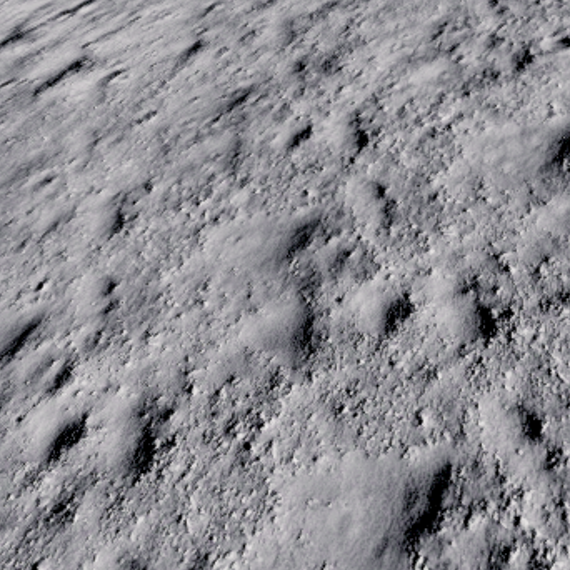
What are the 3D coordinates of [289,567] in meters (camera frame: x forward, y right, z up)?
(4.69, 0.05, -2.60)

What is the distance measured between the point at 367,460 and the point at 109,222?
5792 mm

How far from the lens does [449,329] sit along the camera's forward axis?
19.9 feet

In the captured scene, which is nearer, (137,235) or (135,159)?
(137,235)

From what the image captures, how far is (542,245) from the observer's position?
258 inches

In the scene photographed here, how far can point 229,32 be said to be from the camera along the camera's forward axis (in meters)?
12.5

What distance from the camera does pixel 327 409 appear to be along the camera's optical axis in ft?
18.8

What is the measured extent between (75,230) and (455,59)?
7232mm

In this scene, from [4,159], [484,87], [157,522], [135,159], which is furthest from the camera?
[4,159]

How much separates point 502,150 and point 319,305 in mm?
3805

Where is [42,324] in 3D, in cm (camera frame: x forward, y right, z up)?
(766, -328, -58)

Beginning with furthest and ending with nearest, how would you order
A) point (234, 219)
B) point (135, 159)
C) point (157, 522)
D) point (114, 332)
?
point (135, 159) > point (234, 219) > point (114, 332) > point (157, 522)

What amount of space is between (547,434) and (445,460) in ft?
3.43

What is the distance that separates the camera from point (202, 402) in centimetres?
619

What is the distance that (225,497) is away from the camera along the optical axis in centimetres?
532

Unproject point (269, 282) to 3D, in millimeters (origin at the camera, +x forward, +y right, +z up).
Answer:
(7219, -177, 3)

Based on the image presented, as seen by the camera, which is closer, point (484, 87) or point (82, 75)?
point (484, 87)

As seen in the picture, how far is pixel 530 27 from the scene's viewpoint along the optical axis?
32.7 feet

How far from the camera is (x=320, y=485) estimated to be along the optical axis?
16.9ft

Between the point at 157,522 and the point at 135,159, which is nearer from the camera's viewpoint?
the point at 157,522

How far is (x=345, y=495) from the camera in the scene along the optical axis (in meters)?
5.02

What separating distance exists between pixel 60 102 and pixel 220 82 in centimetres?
347

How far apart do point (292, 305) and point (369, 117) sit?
4.12m
